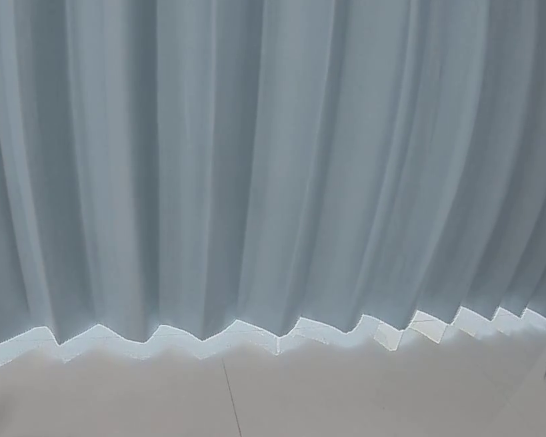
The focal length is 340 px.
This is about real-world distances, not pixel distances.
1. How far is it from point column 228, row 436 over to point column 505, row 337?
about 1053 millimeters
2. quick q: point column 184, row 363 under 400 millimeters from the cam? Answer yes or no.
no
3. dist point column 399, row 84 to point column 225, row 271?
about 605 millimeters
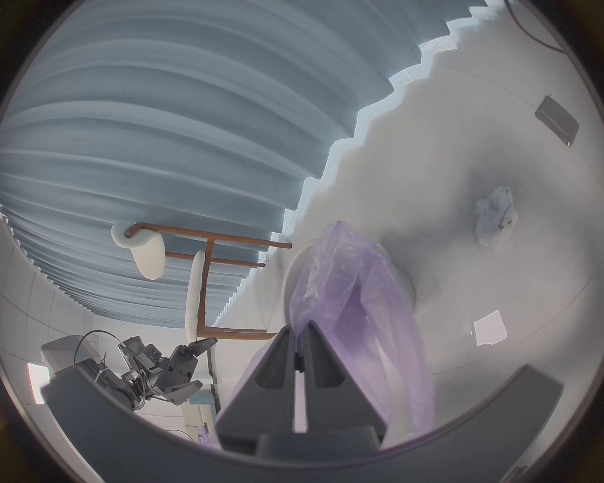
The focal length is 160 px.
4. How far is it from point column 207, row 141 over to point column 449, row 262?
about 814 millimeters
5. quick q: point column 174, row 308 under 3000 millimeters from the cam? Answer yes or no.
yes
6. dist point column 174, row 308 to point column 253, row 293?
about 1471 millimeters
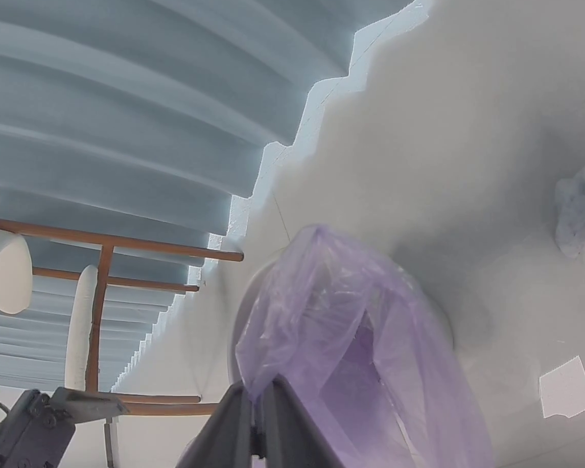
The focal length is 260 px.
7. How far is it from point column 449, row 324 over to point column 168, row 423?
about 1294 millimeters
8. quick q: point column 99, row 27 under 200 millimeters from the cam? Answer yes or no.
no
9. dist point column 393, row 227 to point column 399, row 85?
about 287 millimeters
